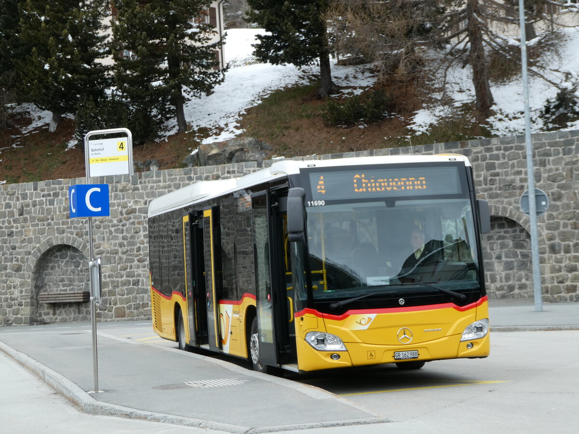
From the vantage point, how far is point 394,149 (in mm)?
22781

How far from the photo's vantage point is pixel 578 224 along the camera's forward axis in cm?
2095

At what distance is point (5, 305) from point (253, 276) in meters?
20.0

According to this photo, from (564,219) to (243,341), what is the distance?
1319 cm

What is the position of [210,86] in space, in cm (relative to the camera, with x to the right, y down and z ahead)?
(-343, -563, 3334)

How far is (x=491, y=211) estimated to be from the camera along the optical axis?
864 inches

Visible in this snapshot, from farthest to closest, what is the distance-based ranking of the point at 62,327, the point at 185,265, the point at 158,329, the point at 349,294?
the point at 62,327, the point at 158,329, the point at 185,265, the point at 349,294

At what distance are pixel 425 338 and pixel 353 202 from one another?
175 cm

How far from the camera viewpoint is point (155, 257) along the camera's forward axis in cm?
1634

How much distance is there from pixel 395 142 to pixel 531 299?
7.88m

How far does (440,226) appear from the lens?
29.4ft

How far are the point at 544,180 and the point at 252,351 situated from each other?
13.1 metres

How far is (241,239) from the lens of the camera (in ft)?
35.3

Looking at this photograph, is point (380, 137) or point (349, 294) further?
point (380, 137)

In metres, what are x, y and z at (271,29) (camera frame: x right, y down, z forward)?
(-0.72, -7.65, 31.45)

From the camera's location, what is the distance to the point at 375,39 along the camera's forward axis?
26.1m

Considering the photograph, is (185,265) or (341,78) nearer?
(185,265)

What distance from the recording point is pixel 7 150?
3638 cm

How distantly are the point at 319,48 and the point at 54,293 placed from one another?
13579mm

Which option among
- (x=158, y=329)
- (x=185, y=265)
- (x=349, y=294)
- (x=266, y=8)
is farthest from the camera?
(x=266, y=8)

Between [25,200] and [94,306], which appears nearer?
[94,306]

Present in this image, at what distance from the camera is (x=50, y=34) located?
35.2 metres

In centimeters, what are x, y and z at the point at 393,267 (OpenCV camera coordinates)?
(118, 57, 875)
